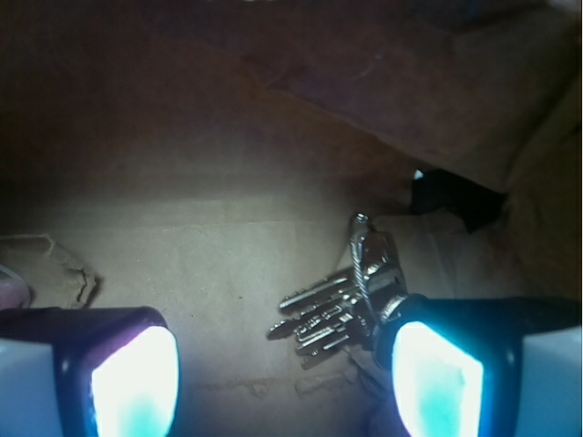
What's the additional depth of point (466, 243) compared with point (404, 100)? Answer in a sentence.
Along the optical axis, point (466, 243) is offset behind point (404, 100) by 0.049 metres.

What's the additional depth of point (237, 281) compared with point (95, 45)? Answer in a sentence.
Along the optical axis, point (237, 281) is offset behind point (95, 45) by 0.040 metres.

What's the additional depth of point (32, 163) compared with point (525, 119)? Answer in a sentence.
Along the optical axis, point (32, 163) is offset behind point (525, 119) by 0.035 metres.

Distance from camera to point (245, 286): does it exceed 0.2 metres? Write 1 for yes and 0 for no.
0

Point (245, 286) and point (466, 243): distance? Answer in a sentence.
The real-world distance between point (245, 286) and point (466, 243) is approximately 0.098 metres.

